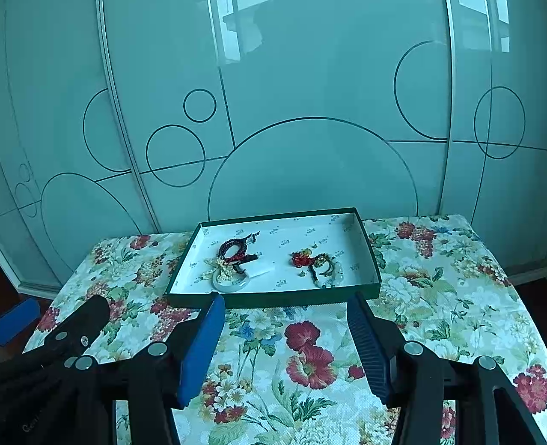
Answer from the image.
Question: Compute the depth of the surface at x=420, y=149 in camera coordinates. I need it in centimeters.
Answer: 48.7 cm.

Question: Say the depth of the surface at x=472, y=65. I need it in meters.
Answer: 0.375 m.

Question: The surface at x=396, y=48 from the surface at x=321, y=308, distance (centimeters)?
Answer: 48.7 cm.

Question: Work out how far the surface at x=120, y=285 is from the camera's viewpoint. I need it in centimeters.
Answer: 47.2 cm.

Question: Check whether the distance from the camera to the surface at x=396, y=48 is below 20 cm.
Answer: No.

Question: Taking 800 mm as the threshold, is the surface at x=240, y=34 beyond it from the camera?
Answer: No.

